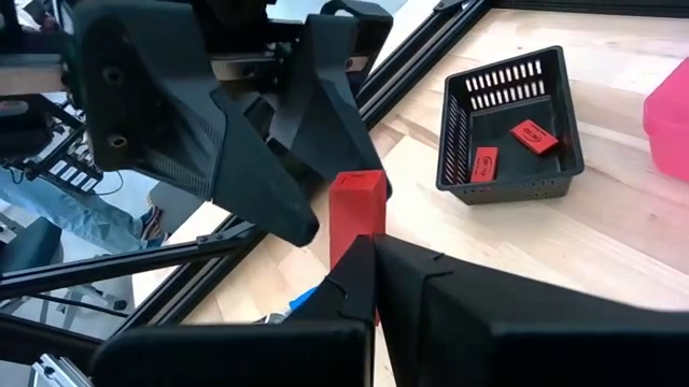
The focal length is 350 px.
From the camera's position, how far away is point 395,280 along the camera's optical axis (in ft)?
0.270

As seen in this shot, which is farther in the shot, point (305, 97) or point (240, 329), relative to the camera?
point (305, 97)

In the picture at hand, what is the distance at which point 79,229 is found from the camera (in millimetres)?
1829

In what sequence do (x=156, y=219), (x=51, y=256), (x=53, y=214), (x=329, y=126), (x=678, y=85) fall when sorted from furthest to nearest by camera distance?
(x=156, y=219) > (x=51, y=256) > (x=53, y=214) > (x=678, y=85) > (x=329, y=126)

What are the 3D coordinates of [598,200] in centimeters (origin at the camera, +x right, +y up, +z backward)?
(21.2, -0.7, -28.7)

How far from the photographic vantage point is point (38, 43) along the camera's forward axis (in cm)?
11.4

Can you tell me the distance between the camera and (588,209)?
287 mm

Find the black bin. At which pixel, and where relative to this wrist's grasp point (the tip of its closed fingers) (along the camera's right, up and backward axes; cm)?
(464, 128), offset (12.5, 8.9, -27.7)

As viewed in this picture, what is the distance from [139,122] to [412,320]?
0.372 ft

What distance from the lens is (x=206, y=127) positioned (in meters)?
0.111

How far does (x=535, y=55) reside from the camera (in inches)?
13.46

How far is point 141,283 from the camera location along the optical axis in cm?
57.9

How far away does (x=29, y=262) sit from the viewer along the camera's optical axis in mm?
1811

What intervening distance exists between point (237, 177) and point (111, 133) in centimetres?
5.1

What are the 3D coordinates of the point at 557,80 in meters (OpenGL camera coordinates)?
(0.205, 0.107, -0.331)

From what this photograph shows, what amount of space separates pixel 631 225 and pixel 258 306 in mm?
372

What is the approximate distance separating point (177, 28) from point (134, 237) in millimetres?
2432

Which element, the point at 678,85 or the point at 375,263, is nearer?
the point at 375,263
